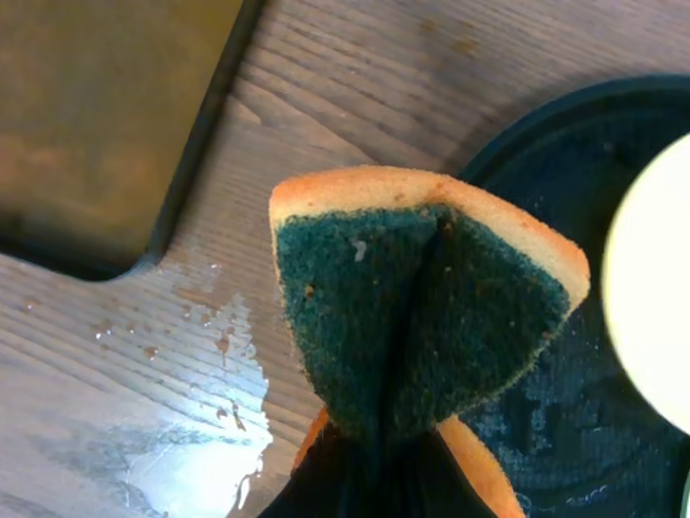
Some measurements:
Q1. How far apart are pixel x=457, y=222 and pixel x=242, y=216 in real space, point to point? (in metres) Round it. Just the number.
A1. 0.24

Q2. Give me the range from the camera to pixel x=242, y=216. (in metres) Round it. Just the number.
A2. 0.29

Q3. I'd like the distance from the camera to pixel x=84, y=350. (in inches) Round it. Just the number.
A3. 11

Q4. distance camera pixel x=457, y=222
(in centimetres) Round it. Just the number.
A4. 6

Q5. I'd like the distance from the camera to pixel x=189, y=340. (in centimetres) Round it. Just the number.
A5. 28

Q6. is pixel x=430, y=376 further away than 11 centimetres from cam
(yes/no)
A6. no

